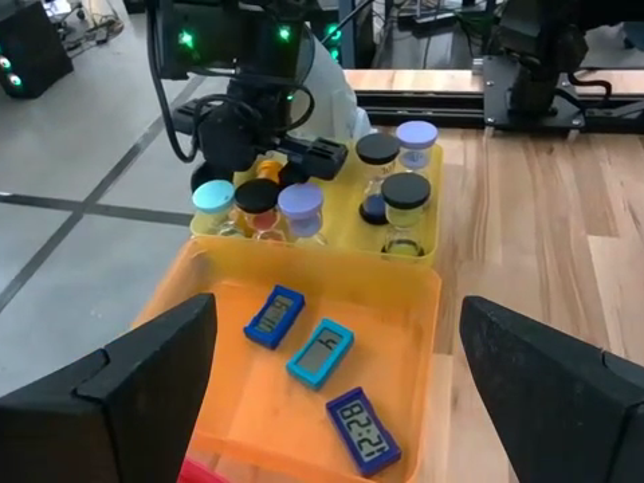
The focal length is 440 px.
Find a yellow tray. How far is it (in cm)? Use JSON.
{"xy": [353, 235], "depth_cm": 51.5}
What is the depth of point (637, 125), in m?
0.57
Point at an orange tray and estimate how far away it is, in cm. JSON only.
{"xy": [264, 424], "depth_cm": 37.1}
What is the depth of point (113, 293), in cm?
165.1
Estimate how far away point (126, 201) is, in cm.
204.9
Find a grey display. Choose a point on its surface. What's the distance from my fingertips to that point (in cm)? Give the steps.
Where the fingertips would meet: pixel (347, 321), depth ≈ 11.0 cm
Grey display: pixel (360, 424), depth ≈ 34.9 cm
Forward = object depth − fingertip depth = 34.9 − 11.0 = 23.9 cm
Right of the fingertips ≈ 3.3 cm
Down from the fingertips ≈ 12.5 cm
Total distance = √(forward² + right² + down²) = √(23.9² + 3.3² + 12.5²) = 27.2 cm
